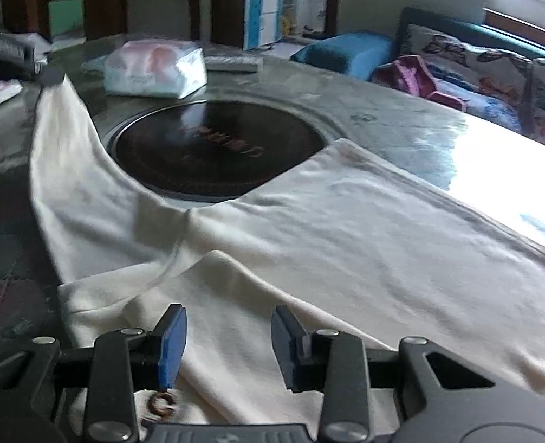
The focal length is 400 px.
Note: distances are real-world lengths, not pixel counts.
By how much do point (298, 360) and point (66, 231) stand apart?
258 mm

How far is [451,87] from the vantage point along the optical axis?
1.548 m

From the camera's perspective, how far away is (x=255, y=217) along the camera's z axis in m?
0.317

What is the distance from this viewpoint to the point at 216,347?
214 millimetres

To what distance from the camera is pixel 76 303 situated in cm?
21.8

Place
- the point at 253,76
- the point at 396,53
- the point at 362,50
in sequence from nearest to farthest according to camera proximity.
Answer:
the point at 253,76
the point at 362,50
the point at 396,53

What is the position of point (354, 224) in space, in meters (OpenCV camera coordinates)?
(0.067, 0.003, 0.323)

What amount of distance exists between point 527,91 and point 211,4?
2.053 metres

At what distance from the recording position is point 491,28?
5.536ft

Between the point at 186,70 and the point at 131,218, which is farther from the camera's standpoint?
the point at 186,70

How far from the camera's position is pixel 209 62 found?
64.5 cm

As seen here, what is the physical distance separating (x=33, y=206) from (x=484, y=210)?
0.423 metres

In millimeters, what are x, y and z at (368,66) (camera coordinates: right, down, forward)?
(406, -632, 1538)

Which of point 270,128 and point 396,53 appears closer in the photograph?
point 270,128

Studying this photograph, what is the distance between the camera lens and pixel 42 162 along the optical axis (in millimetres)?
317

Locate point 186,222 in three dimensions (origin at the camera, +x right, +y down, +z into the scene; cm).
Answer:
(-6.5, 0.0, 30.0)

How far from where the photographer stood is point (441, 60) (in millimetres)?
1660

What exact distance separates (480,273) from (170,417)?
246mm

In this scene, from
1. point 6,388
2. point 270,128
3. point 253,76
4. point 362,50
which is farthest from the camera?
point 362,50

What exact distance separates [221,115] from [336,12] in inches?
76.14

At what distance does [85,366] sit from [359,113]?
519mm

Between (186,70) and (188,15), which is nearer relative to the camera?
(186,70)

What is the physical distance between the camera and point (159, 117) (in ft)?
1.590
